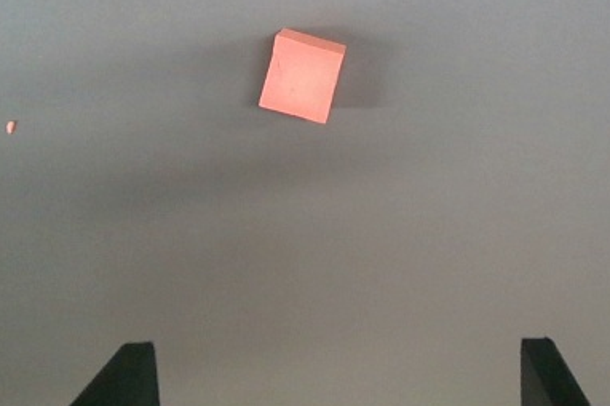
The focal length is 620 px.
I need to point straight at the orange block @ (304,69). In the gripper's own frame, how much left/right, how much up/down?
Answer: Go 5.0 cm left and 6.4 cm up.
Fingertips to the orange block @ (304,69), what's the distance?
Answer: It's 37.3 cm.
